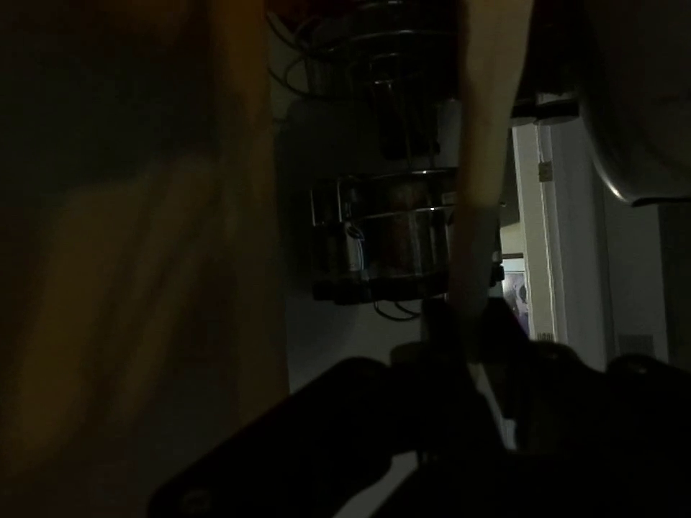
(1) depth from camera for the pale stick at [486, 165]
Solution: 13.1 cm
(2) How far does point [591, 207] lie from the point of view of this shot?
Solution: 152.2 cm
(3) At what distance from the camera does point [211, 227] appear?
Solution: 26.8 cm
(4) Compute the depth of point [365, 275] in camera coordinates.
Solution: 40.6 cm
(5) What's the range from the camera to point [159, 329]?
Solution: 24.9 cm
